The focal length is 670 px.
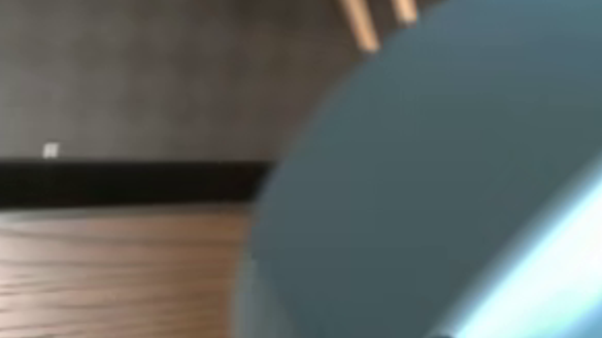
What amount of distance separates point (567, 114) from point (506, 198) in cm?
1.4

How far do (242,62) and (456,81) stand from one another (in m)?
0.140

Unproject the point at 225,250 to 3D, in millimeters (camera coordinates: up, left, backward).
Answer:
(-33, 31, -271)

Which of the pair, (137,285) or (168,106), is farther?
(137,285)

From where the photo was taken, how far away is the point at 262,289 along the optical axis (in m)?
0.114

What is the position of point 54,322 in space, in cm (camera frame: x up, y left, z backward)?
(-5.7, 9.2, -24.4)

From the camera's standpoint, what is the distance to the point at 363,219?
0.104 m

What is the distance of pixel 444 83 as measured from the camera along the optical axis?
0.361 feet

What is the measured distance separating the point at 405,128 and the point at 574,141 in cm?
2.9

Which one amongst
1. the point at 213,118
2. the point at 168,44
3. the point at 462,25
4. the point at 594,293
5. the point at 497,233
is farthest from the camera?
the point at 213,118

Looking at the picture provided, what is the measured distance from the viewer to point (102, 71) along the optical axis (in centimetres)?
21.3

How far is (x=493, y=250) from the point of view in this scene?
0.085 meters

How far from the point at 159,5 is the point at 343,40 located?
0.076m

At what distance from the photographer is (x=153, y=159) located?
237mm

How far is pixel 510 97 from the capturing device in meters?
0.099

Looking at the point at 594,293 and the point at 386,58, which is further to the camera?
the point at 594,293

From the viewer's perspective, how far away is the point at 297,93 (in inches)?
10.10

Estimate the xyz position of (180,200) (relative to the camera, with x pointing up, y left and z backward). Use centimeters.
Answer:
(-1.2, 4.5, -24.3)

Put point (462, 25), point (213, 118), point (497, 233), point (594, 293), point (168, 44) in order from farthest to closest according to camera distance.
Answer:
point (213, 118)
point (168, 44)
point (594, 293)
point (462, 25)
point (497, 233)

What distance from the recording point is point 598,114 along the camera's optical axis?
8.7cm

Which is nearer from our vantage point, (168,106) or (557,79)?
(557,79)

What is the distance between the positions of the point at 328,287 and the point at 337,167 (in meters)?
0.022

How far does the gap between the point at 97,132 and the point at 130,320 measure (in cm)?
8.3
